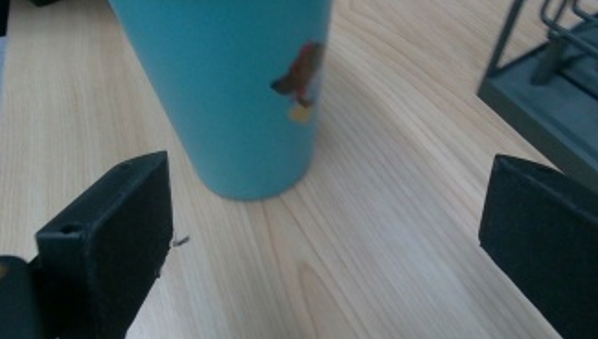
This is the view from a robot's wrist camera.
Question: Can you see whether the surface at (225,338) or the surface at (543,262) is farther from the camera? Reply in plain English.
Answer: That's the surface at (225,338).

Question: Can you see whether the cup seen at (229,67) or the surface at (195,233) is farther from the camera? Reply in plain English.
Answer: That's the surface at (195,233).

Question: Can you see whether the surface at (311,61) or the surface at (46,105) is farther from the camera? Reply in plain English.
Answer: That's the surface at (46,105).

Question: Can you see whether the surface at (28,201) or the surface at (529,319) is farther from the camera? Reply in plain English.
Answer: That's the surface at (28,201).

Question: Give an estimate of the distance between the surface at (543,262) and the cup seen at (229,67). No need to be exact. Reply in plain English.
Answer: I get 10cm.

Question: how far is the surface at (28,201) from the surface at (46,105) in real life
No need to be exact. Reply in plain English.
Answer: It's about 7cm.

